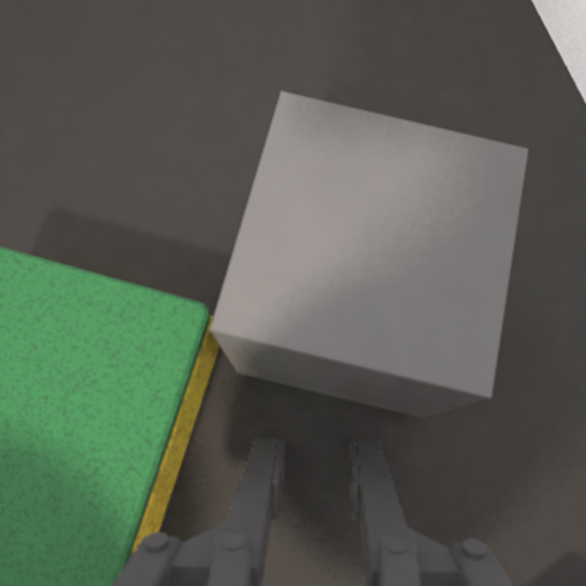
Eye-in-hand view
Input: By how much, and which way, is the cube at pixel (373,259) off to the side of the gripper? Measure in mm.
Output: Right by 12 mm.
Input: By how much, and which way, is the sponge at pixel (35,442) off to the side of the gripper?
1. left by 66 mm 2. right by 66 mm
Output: 1. left by 66 mm
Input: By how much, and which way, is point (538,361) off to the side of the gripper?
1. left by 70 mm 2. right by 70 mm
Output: 2. right by 70 mm
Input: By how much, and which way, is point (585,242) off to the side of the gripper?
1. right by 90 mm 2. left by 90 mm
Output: 1. right by 90 mm
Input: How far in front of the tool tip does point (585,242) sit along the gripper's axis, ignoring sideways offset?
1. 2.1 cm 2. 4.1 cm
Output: 2. 4.1 cm
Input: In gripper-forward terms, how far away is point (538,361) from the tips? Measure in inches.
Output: 0.8 in.
